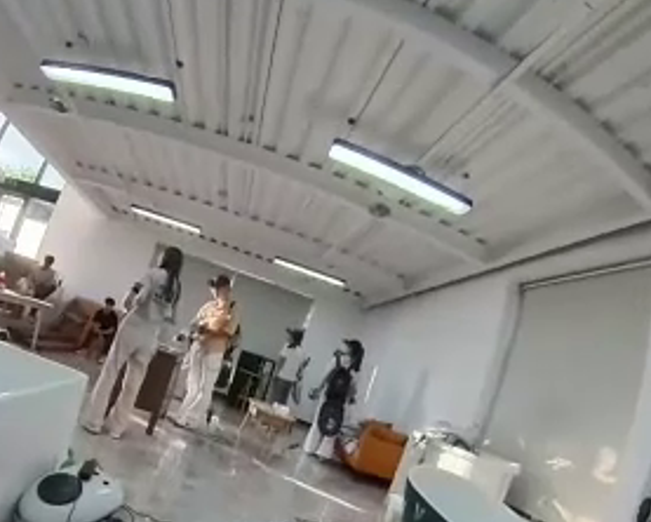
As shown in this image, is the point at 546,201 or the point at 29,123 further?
the point at 29,123

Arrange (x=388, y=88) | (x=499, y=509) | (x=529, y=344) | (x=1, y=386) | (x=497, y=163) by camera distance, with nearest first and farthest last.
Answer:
(x=1, y=386), (x=499, y=509), (x=388, y=88), (x=497, y=163), (x=529, y=344)

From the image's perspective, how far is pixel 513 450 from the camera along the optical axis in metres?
2.72

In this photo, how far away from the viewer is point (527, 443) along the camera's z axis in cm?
263.0

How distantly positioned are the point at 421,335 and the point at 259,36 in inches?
153.37

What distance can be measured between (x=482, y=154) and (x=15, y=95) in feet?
14.77

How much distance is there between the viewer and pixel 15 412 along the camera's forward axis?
2.599 feet

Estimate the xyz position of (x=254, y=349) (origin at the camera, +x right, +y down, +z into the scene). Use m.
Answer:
(-1.051, 1.311, 5.168)

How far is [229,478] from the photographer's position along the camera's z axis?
7.300 feet

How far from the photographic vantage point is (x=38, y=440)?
96.8 cm

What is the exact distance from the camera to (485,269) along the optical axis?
3953 millimetres

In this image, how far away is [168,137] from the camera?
10.677ft

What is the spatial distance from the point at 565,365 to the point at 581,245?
3.337 feet

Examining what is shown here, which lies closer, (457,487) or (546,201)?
(457,487)

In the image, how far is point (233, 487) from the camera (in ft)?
6.79

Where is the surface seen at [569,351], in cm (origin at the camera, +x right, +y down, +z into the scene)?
(208.7, 64.7, 274.1)

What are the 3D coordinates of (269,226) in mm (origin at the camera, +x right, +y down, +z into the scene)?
(-813, -515, 5286)

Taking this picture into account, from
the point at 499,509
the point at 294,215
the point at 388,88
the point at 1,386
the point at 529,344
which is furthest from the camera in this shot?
the point at 294,215

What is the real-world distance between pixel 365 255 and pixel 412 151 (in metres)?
2.45

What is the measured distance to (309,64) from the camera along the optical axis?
96.05 inches

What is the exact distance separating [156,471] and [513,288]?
3685 millimetres

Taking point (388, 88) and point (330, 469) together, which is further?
point (330, 469)

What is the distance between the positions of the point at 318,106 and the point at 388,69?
26.67 inches
